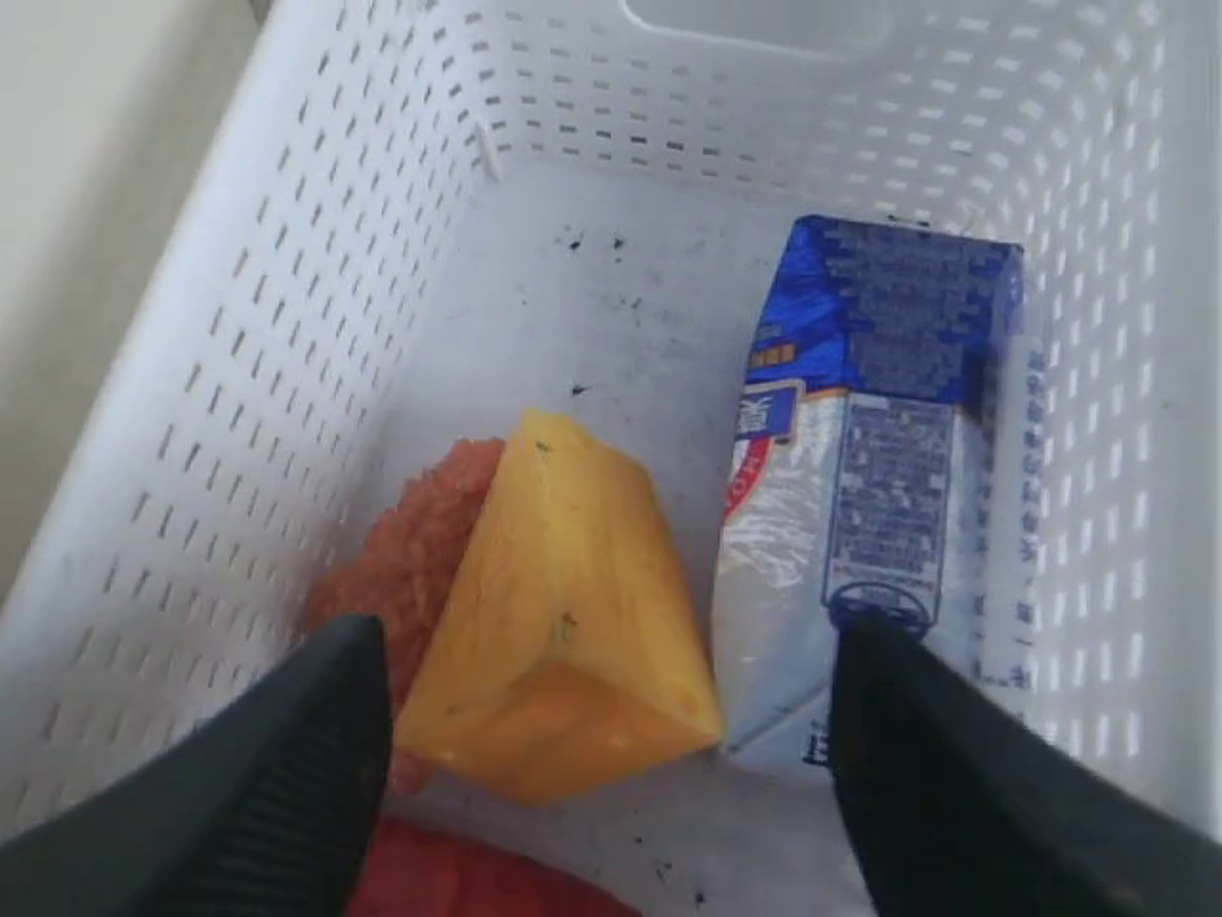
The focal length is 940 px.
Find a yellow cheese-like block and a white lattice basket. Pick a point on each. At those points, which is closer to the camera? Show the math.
Yellow cheese-like block: at (562, 682), depth: about 14.4 cm
White lattice basket: at (464, 211), depth: about 23.5 cm
Compare the depths: 14.4 < 23.5
Answer: yellow cheese-like block
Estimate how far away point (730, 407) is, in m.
0.22
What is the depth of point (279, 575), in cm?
18.5
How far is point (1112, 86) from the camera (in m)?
0.17
